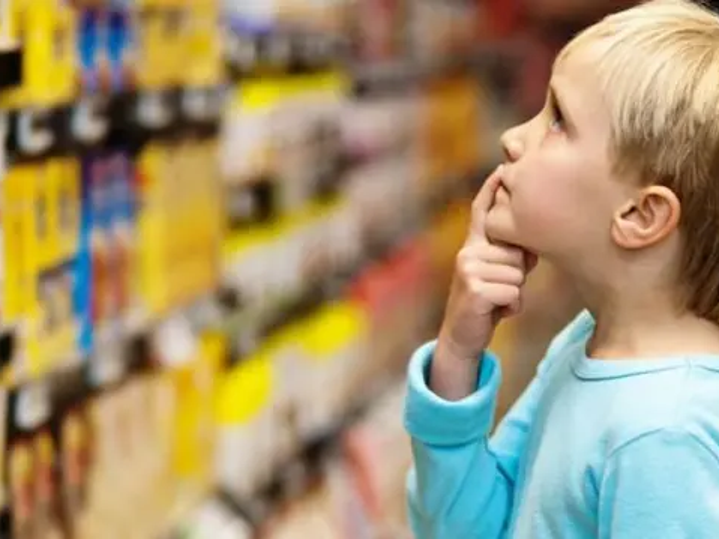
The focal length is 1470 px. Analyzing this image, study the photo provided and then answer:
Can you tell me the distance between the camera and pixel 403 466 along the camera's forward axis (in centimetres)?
401

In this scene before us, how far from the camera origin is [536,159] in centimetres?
141

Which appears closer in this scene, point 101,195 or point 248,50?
point 101,195

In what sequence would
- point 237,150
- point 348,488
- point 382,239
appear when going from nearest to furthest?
point 237,150
point 348,488
point 382,239

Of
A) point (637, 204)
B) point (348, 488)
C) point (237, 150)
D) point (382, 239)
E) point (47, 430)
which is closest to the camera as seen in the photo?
point (637, 204)

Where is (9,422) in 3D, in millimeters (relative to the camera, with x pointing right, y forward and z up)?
(-492, 2072, -216)

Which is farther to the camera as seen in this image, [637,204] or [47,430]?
[47,430]

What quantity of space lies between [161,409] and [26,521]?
1.71ft

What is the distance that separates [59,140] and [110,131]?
0.82 ft

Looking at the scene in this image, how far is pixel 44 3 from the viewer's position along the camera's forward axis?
6.73 feet

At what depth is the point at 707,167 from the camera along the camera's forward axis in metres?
1.34

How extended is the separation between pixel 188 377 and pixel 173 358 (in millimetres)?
64

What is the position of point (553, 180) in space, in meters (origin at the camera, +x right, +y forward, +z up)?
(0.19, 1.40, 0.08)

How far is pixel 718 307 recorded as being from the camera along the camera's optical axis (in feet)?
4.65

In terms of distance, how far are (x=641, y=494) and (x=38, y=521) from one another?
116 centimetres

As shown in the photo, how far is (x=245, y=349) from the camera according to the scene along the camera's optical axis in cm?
306

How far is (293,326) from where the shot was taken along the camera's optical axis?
3.36m

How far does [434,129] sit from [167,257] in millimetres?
2432

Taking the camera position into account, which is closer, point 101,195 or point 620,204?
point 620,204

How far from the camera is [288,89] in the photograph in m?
3.29

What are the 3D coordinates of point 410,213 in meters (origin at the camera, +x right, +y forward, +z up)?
(0.16, 4.58, 0.17)

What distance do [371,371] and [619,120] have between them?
2.66 m

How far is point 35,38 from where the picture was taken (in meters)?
2.02
